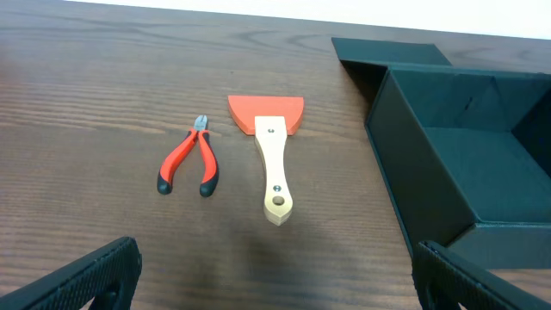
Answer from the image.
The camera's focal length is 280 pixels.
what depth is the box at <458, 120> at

33.6 cm

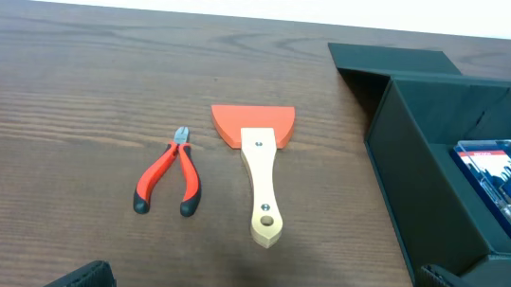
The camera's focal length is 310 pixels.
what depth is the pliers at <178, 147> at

30.0 cm

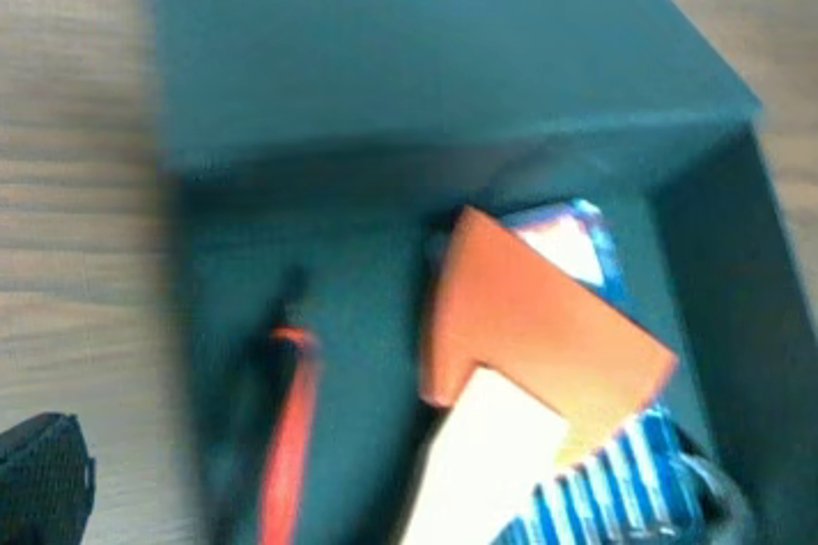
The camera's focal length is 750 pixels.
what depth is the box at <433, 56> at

24.8 cm

